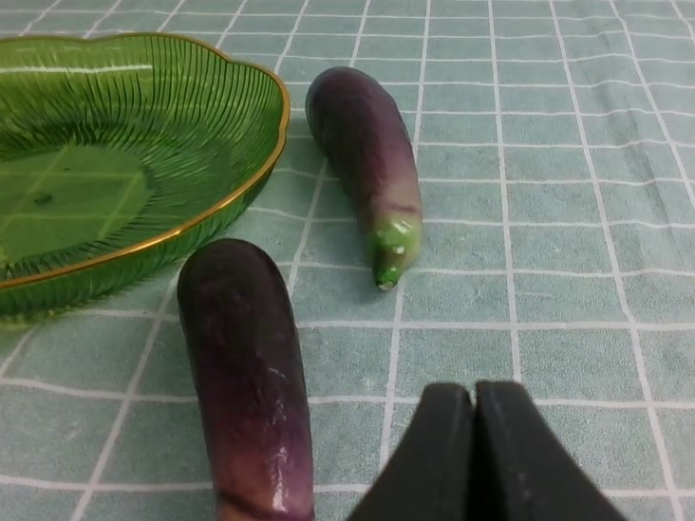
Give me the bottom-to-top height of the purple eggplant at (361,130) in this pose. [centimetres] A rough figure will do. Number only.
4
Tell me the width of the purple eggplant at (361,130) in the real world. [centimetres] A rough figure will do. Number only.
4
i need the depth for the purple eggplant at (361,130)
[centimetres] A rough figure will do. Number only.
43
